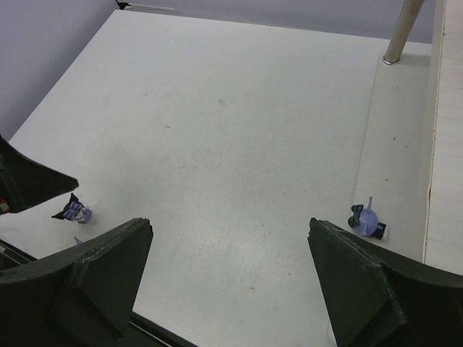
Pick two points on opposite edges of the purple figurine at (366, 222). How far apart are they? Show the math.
Physical size ≈ 4.5 cm
Edges: (357, 205), (373, 236)
Size in the image = sqrt((373 - 357)^2 + (236 - 205)^2) = 35 px
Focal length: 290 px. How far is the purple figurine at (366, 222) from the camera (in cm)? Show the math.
Distance from the camera = focal length * physical size / size in the image = 290 * 4.5 / 35 = 37.3 cm
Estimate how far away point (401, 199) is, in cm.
39.9
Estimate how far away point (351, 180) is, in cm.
49.0
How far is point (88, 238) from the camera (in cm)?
53.4
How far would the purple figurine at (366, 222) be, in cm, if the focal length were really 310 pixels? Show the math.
Distance from the camera = focal length * physical size / size in the image = 310 * 4.5 / 35 = 39.9 cm
